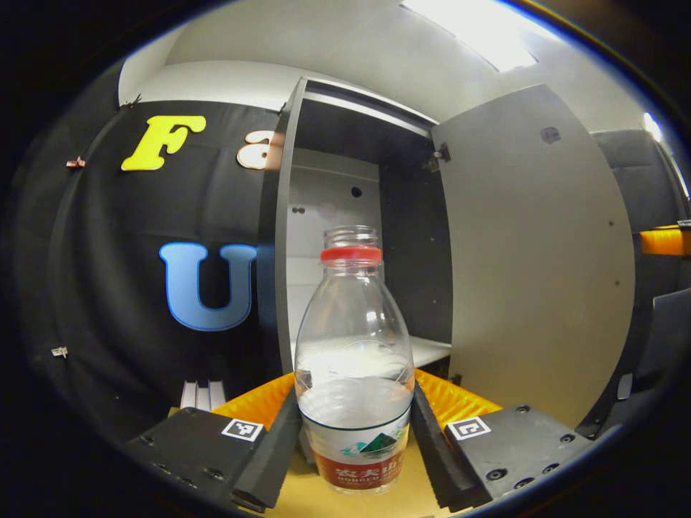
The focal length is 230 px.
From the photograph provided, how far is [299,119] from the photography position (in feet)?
1.456

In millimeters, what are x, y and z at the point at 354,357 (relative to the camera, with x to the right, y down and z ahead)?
(3, 46, 86)

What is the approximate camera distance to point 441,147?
46.0 cm

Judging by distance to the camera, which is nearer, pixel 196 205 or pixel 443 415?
pixel 443 415

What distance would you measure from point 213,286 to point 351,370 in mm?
668

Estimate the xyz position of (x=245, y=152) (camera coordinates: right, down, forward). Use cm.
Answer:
(-38.0, -45.6, 72.7)

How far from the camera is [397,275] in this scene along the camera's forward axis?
0.644 metres

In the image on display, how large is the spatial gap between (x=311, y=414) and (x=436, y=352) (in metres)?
0.402

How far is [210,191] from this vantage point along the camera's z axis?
64.7cm

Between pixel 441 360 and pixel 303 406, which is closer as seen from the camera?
pixel 303 406

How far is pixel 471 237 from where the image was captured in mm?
408

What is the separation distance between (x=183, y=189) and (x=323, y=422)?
81.4 cm

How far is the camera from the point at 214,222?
0.645 metres

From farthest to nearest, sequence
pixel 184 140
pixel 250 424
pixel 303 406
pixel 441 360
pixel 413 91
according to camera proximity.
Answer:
pixel 413 91 > pixel 184 140 > pixel 441 360 > pixel 303 406 > pixel 250 424

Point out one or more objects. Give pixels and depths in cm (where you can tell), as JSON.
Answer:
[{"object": "grey cabinet", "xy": [287, 237]}, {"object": "clear bottle", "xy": [355, 359]}, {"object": "cabinet door", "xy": [535, 251], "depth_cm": 28.2}]

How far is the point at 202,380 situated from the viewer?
0.530m

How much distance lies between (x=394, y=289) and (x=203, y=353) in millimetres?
637

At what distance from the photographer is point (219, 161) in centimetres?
67.1
